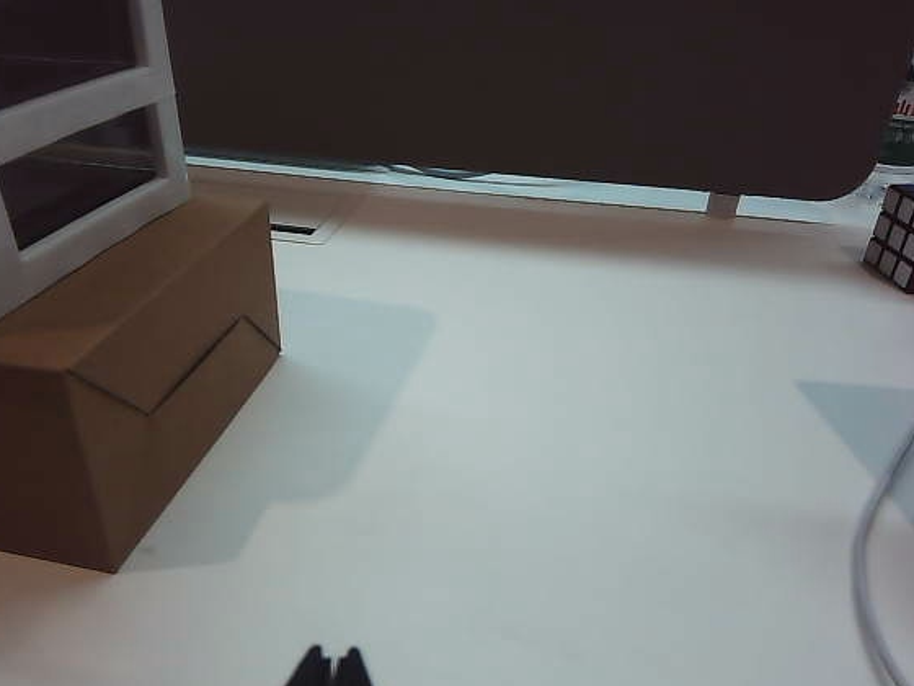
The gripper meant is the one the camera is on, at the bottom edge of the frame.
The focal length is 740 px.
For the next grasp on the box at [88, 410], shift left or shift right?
For the box at [88, 410], it's left.
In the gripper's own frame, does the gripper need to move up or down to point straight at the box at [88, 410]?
Go down.
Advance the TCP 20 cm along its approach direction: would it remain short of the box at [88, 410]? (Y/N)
N
